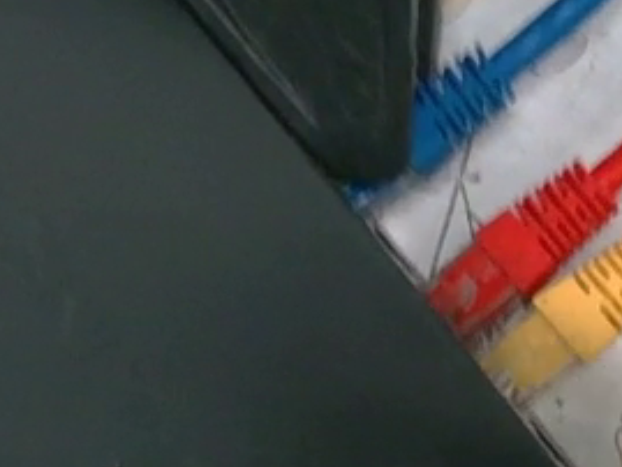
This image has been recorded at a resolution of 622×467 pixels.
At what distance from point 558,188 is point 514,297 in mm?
19

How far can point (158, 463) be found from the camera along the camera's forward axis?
166mm

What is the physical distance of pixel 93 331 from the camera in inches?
6.94

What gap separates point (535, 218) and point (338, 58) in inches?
1.59

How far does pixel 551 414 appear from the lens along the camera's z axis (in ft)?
0.554

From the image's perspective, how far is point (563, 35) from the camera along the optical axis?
0.178 m

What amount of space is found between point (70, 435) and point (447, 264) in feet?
0.237

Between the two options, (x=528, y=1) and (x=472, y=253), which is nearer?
(x=472, y=253)

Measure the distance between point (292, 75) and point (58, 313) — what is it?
2.30 inches

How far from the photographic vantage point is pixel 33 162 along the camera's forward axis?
0.618 ft

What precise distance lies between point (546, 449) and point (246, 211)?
0.209 ft

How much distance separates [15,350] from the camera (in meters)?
0.181

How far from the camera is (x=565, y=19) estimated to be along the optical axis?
0.578ft

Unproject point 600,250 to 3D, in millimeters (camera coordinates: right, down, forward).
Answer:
(51, 3, 172)

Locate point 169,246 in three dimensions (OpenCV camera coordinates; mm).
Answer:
(-23, 3, 174)

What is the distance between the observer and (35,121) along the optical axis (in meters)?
0.190

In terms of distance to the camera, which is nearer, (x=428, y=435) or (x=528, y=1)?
(x=428, y=435)

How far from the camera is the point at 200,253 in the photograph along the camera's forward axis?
172 millimetres

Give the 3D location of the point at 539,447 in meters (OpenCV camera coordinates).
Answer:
(0.034, 0.032, 0.144)
